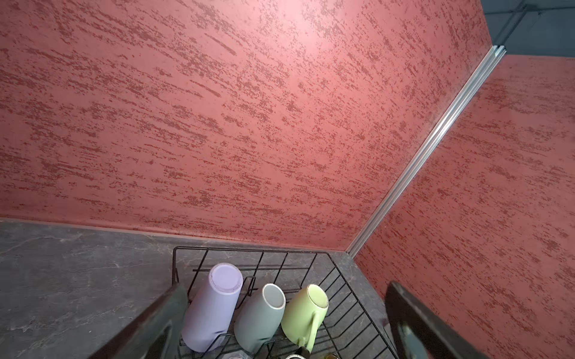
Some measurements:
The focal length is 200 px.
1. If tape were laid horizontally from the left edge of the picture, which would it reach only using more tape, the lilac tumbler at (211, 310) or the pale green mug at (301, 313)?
the pale green mug
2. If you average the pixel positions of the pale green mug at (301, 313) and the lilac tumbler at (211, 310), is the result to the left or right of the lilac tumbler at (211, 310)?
right
